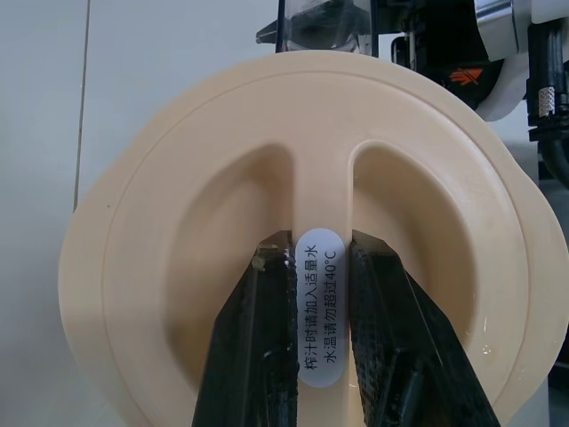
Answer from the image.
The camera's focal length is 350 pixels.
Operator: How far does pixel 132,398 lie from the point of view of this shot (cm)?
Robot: 9.0 cm.
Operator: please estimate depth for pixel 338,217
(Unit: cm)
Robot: 9.3 cm.
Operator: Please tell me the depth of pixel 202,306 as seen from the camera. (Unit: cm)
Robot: 10.1 cm.
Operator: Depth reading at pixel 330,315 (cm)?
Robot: 8.9 cm.
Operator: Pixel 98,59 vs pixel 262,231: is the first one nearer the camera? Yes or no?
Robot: No.
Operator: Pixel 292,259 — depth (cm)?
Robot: 8.4 cm.
